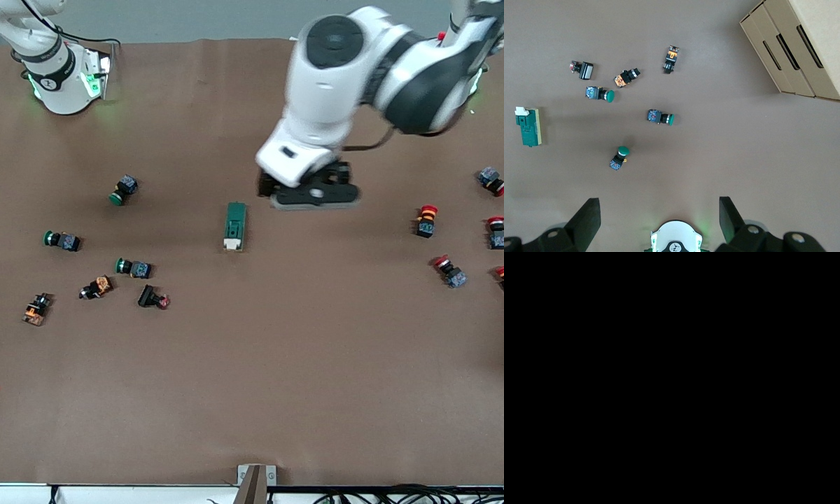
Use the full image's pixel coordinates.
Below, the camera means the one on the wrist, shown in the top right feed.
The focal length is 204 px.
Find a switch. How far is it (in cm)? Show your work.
Location: (527, 126)
Edges: (526, 108), (530, 147)
Apparent size = √((530 - 526)² + (147 - 108)²) = 39 px
Real size ≈ 12.8 cm
Distance from the camera = focal length · real size / apparent size = 204 · 12.8 / 39 = 67.0 cm
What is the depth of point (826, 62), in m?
0.353
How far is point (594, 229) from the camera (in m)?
0.139
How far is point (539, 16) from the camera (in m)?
0.590
